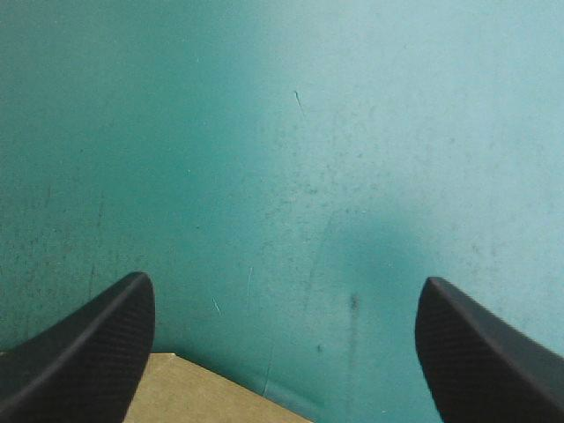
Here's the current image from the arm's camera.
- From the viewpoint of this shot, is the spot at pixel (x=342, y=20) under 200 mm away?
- no
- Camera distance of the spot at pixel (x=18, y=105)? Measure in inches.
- The depth is 14.0 in.
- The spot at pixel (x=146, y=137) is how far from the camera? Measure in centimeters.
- Close to 32.7 cm.
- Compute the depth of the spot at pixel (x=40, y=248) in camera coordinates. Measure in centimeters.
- Somewhere near 34.3 cm.
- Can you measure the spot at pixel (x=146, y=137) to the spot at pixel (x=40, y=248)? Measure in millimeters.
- Straight line: 123 mm.
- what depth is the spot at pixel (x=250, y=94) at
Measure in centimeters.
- 31.0 cm.
